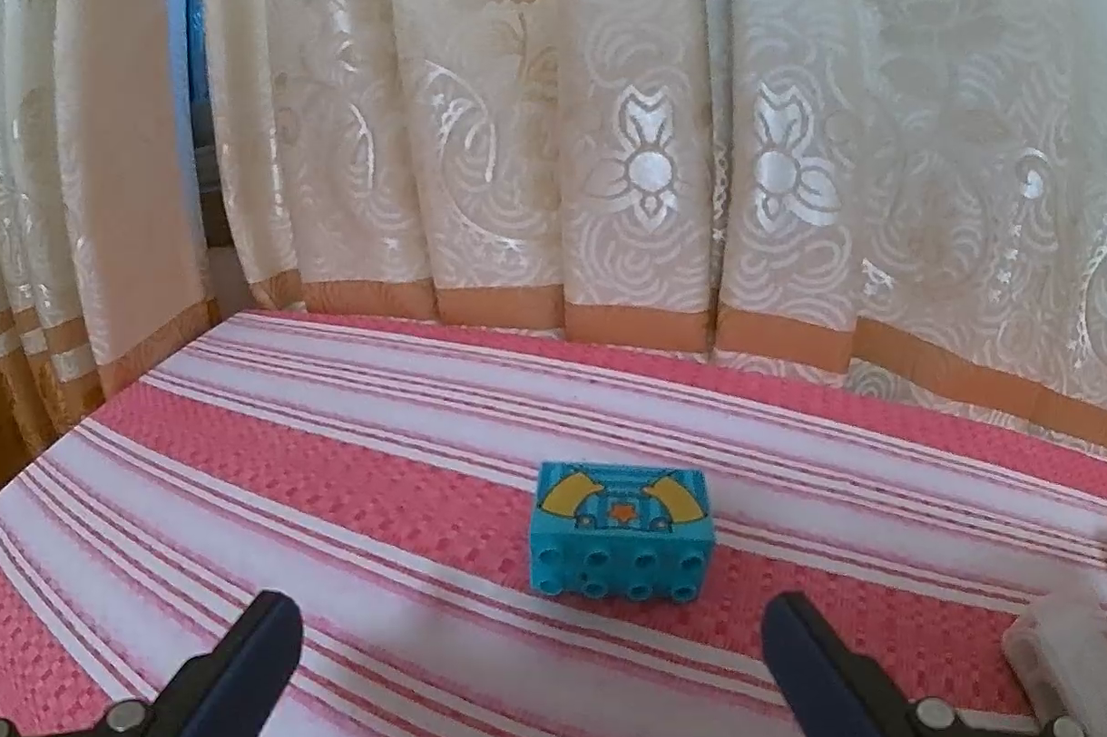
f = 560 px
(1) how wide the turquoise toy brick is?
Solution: Maybe 6.2 centimeters.
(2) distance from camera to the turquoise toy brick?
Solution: It's about 18.1 centimeters away.
